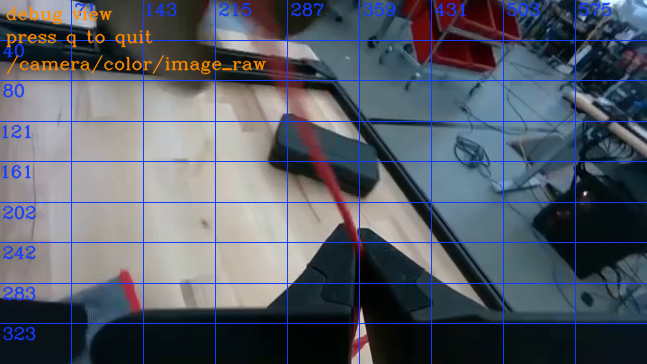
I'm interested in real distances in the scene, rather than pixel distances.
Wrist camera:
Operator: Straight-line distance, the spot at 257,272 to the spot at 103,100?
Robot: around 0.29 metres
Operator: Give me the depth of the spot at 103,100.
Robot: around 0.40 metres
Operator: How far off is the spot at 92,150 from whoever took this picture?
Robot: around 0.35 metres
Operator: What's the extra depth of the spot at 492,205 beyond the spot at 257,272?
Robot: around 1.86 metres
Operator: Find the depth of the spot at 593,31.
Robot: around 4.13 metres
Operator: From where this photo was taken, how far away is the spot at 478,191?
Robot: around 2.25 metres
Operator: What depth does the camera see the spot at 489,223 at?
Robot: around 2.04 metres
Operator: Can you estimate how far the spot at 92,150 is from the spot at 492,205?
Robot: around 2.31 metres
